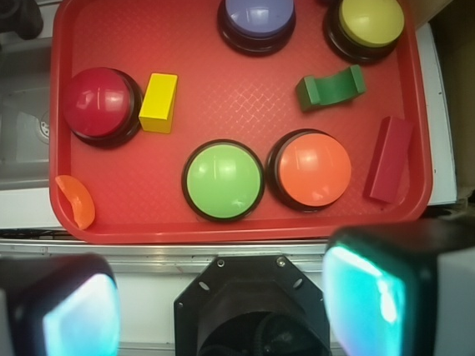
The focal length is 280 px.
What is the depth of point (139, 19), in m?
0.309
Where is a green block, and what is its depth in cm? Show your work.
Position in the image: (328, 87)
Edges: (297, 96), (363, 80)
Apparent size = √((363 - 297)² + (96 - 80)²) = 68 px
Actual size ≈ 6.9 cm
Distance from the camera = focal length · actual size / apparent size = 280 · 6.9 / 68 = 28.4 cm
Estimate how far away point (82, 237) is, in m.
0.282
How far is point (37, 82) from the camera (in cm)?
30.6
